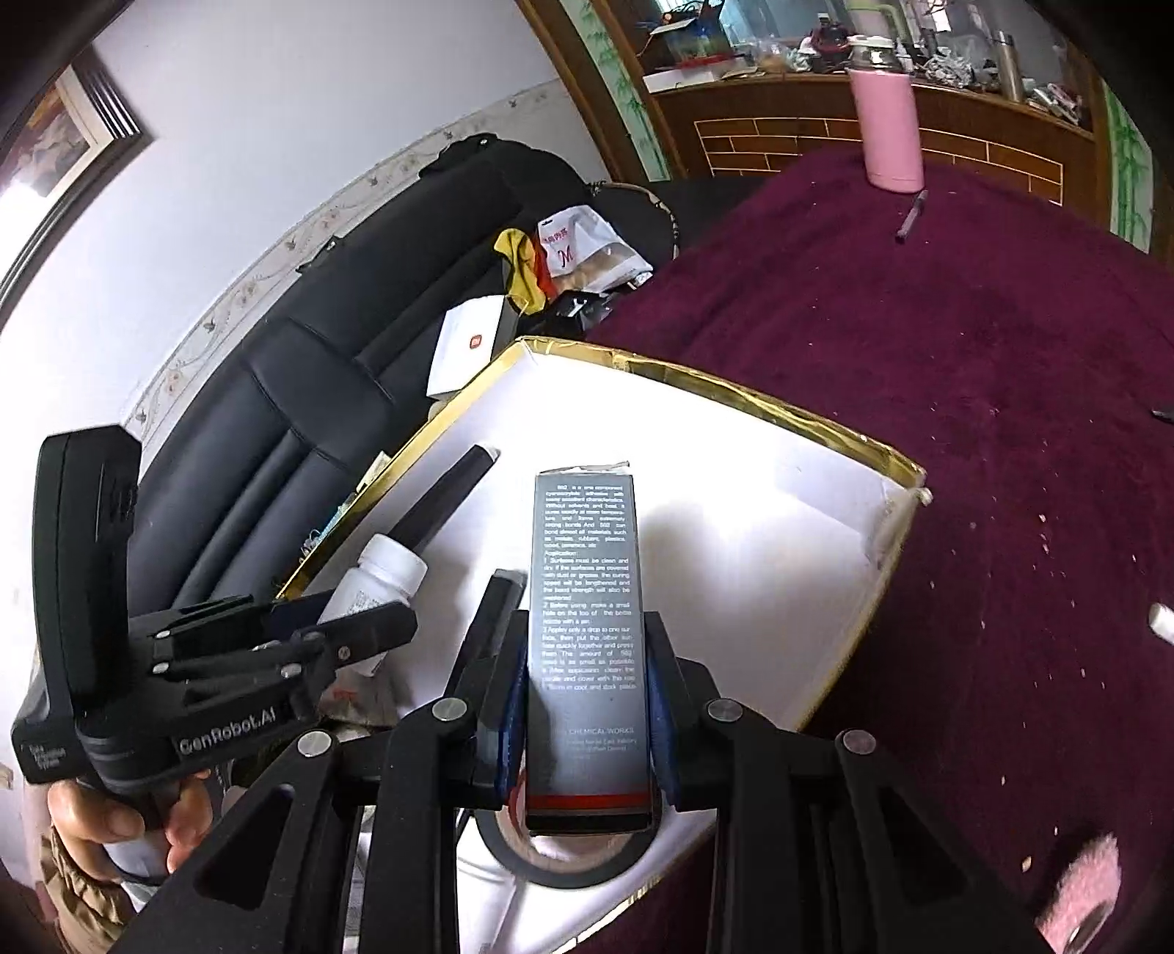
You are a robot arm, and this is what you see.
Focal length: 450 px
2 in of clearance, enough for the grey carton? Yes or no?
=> Yes.
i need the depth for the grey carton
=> Around 4 in.
